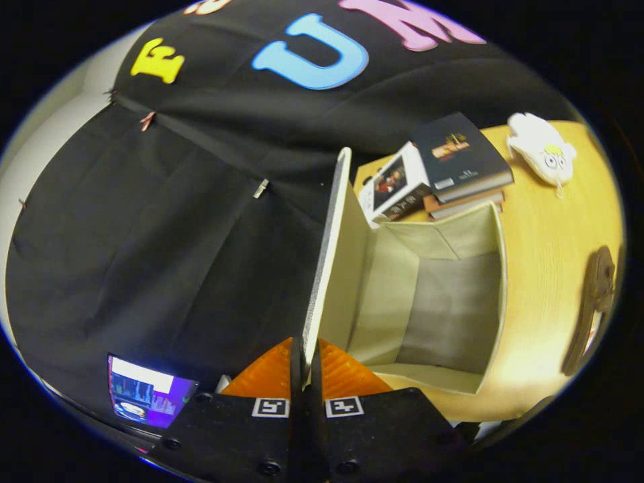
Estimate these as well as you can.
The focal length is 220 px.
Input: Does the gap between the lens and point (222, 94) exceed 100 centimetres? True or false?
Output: false
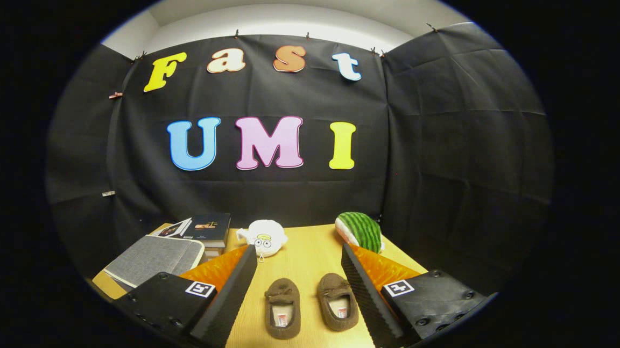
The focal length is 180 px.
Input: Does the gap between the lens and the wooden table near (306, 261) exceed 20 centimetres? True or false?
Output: true
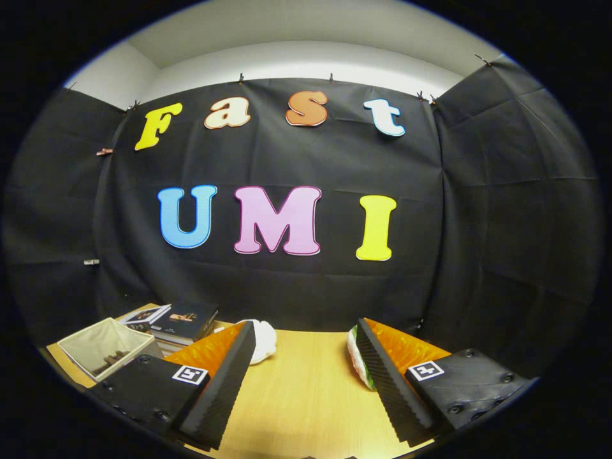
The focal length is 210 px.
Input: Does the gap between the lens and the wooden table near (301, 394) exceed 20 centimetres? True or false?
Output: true
